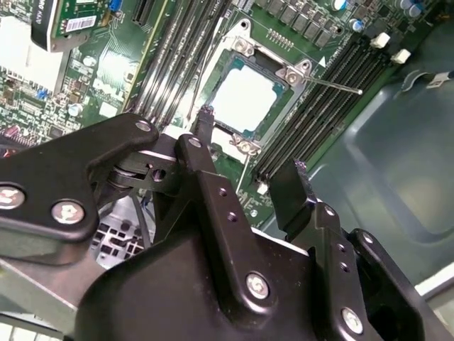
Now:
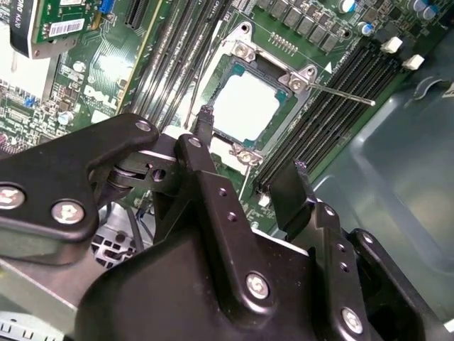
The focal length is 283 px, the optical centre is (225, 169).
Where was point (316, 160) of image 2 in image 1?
[311, 149]
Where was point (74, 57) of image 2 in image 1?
[84, 52]
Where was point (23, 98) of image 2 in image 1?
[36, 91]
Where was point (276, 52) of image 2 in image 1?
[273, 48]
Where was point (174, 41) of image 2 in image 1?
[178, 37]
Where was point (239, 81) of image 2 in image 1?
[239, 74]
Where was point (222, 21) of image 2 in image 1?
[223, 18]
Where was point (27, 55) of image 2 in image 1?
[46, 49]
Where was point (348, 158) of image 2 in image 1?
[342, 148]
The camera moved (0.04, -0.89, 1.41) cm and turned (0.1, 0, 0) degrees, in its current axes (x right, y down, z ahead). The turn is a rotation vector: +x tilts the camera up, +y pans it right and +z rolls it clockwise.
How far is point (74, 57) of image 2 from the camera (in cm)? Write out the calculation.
In image 1: (84, 52)
Lens distortion: small
With the camera's turn undone = (84, 52) rotated by (-0.1, 0, 0) degrees = (84, 53)
Disparity in x = 84 - 74 = 10 px
Pixels from centre = 84 - 225 = -141 px
Depth = (focal length * move right - pixels from centre * move ahead) / disparity = (283 * 0.04 - (-141) * 1.41) / 10 = (11.32 - (-198.81)) / 10 = 210.13 / 10 = 21.0 cm
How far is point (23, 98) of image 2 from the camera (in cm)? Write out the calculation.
In image 1: (36, 91)
Lens distortion: small
With the camera's turn undone = (36, 91) rotated by (-0.1, 0, 0) degrees = (36, 92)
Disparity in x = 36 - 23 = 13 px
Pixels from centre = 36 - 225 = -189 px
Depth = (focal length * move right - pixels from centre * move ahead) / disparity = (283 * 0.04 - (-189) * 1.41) / 13 = (11.32 - (-266.49)) / 13 = 277.81 / 13 = 21.4 cm
